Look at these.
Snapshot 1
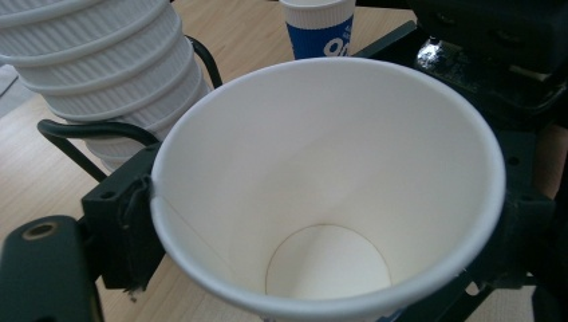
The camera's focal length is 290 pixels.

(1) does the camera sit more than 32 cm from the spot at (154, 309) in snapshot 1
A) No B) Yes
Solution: A
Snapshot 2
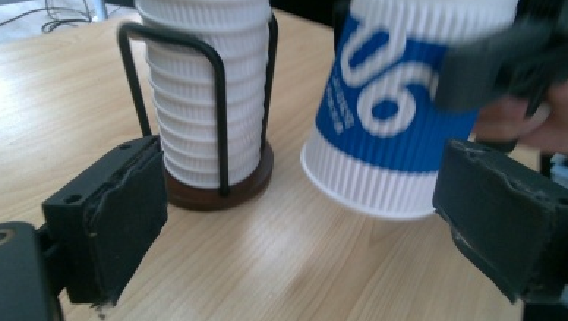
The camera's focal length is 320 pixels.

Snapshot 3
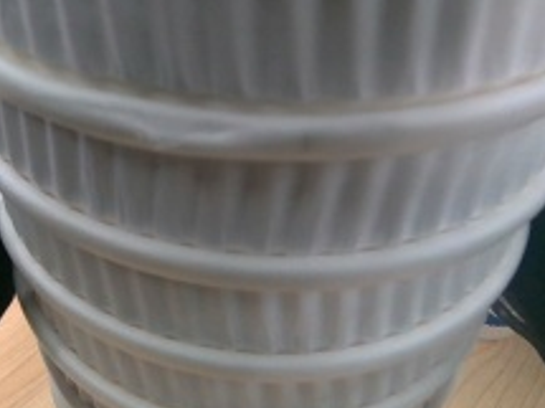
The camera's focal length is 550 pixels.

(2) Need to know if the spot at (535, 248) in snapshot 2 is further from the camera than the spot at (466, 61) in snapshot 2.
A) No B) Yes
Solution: A
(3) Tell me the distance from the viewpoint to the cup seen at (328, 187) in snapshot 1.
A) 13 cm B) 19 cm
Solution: A
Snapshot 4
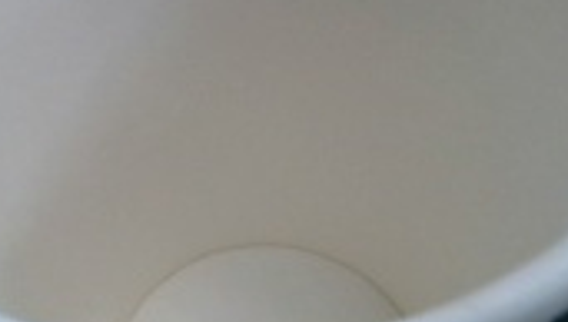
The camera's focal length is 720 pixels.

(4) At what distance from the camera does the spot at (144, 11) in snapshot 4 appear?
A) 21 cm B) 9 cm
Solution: B
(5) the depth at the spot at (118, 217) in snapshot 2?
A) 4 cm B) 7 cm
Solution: B
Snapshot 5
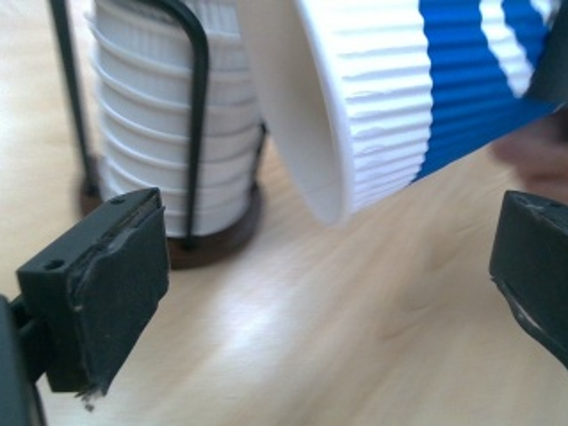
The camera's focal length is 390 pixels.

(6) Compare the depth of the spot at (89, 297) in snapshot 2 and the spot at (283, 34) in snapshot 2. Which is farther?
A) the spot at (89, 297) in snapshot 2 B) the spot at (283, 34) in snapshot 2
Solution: B
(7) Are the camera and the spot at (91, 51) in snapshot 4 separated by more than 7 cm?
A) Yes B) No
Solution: A
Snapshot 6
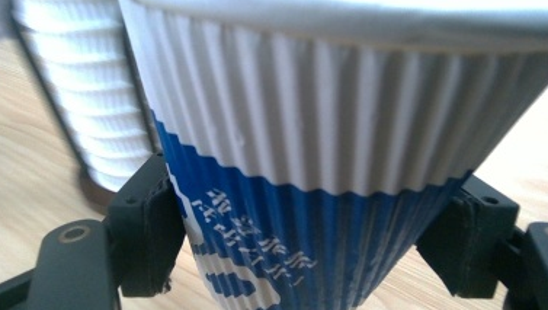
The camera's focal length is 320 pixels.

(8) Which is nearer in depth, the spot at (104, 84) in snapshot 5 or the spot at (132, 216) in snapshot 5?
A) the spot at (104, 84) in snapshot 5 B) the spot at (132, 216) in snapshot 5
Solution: B
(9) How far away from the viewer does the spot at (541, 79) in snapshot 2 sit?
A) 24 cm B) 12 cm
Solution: B
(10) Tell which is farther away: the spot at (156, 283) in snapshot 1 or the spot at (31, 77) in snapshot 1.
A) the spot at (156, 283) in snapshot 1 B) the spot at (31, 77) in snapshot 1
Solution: A
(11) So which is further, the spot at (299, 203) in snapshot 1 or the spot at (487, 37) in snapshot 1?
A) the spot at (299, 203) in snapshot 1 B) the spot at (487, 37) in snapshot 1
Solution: A
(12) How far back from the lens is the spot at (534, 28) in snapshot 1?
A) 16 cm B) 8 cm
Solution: B
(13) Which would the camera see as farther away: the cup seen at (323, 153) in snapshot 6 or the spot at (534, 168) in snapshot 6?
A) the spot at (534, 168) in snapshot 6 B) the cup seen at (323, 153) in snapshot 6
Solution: A
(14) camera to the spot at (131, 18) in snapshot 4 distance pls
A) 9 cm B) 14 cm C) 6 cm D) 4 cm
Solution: A
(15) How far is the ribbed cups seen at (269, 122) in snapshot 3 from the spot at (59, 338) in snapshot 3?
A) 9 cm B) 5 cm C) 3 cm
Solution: B
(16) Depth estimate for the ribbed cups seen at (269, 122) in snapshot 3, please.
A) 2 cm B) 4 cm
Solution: B
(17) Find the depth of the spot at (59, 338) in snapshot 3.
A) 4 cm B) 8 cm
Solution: B
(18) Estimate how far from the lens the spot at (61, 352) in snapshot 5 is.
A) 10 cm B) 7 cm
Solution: B
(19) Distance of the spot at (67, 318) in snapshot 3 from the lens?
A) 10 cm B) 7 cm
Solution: B
